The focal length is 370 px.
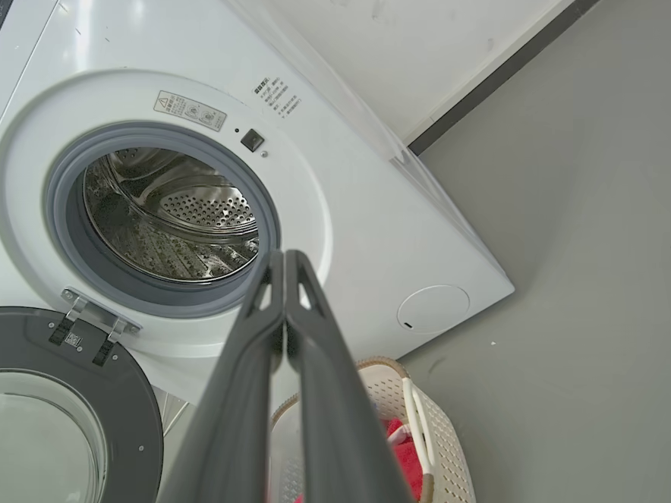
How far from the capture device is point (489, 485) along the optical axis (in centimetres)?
52.6

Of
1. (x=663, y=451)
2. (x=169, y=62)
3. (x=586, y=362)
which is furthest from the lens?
(x=586, y=362)

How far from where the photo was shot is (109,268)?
1.914 ft

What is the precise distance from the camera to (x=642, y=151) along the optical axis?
64.6cm

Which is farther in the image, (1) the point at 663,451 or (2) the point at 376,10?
(2) the point at 376,10

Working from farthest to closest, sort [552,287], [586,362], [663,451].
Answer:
1. [552,287]
2. [586,362]
3. [663,451]

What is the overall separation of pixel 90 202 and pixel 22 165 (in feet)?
0.497

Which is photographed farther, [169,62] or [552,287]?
[552,287]

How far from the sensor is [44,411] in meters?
0.488

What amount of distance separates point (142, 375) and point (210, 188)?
1.455 feet

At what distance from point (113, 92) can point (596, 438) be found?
0.692m

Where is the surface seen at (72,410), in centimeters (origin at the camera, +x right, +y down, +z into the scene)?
(-39.5, 24.2, 51.5)

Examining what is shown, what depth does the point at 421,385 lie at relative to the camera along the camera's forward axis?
68.0 centimetres

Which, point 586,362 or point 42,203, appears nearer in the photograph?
point 42,203

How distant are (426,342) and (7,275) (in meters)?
0.694

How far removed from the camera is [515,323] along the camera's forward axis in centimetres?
63.2

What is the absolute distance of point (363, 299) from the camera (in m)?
0.602

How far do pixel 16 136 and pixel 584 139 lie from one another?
0.908 meters

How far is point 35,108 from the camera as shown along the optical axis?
38.4cm

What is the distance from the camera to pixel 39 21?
1.082 feet

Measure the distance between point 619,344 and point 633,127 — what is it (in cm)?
38.5

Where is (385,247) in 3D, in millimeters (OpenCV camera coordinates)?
(69, -6, 545)

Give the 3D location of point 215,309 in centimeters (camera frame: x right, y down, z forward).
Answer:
(-20.2, 9.9, 61.6)
